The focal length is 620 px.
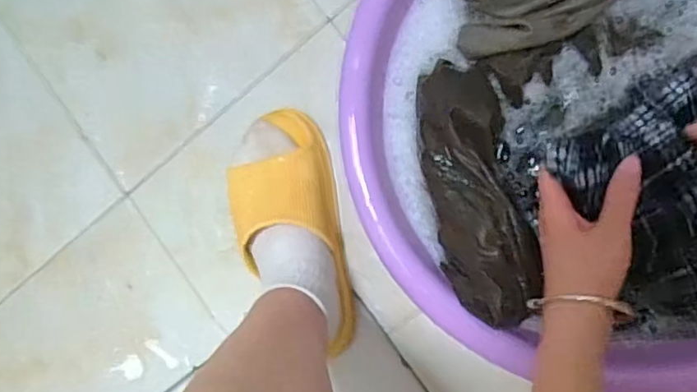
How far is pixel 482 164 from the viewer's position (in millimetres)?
458

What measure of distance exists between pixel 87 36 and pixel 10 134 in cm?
14.9

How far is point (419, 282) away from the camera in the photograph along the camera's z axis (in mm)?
477

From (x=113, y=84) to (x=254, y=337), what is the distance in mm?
405

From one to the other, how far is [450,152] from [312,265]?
17.6 centimetres

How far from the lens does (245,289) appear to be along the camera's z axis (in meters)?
0.686

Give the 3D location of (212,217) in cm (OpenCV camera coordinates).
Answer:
(-14.9, 2.4, 68.1)

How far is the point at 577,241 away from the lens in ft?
1.371

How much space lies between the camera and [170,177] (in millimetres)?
677

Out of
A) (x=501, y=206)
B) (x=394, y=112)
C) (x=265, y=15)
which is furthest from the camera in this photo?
(x=265, y=15)

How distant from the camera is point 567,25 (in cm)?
47.1

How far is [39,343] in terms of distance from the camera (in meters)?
0.735

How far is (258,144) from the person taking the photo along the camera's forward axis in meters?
0.624

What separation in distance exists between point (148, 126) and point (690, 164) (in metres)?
0.528

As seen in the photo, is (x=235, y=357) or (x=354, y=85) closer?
(x=235, y=357)

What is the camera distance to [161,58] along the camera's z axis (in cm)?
68.8

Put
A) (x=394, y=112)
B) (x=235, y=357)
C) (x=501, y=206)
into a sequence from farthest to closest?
(x=394, y=112) → (x=501, y=206) → (x=235, y=357)

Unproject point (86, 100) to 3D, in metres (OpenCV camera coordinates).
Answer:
(-0.293, -0.107, 0.702)

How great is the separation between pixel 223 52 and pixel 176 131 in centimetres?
10.0

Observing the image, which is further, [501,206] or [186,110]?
[186,110]

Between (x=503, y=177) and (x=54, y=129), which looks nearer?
(x=503, y=177)

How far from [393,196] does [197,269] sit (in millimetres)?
285

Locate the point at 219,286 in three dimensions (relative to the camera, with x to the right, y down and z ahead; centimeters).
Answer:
(-14.2, 10.0, 68.4)
